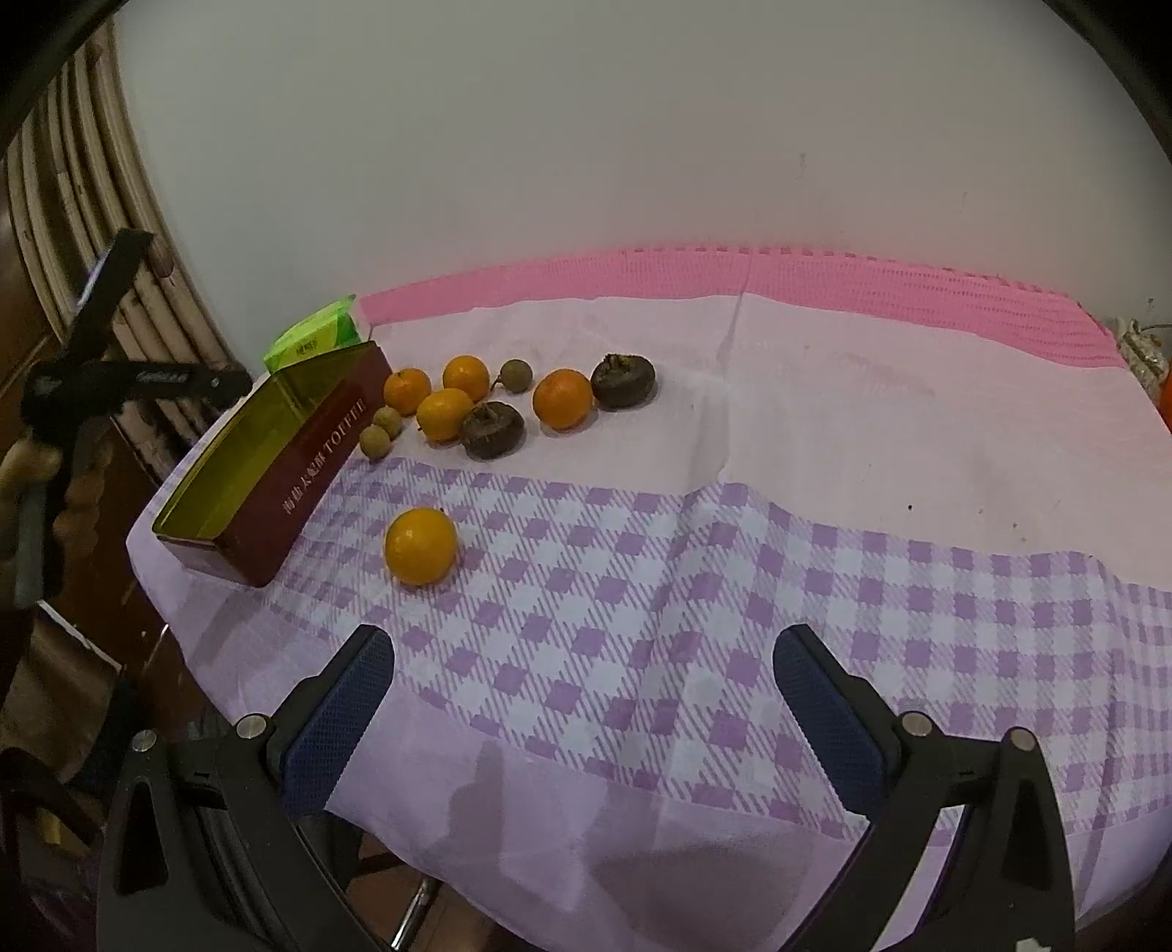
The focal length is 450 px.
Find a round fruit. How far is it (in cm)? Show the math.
Location: (421, 543)
Edge pixels: (421, 508), (421, 585)
Size in the image = 585 − 508 = 77 px
Actual size ≈ 3.9 cm
Distance = focal length × actual size / size in the image = 450 × 3.9 / 77 = 22.8 cm
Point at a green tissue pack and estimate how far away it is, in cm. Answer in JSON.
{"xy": [335, 329], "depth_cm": 46.2}
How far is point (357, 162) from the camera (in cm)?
49.3
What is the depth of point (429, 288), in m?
0.61
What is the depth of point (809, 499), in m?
0.21
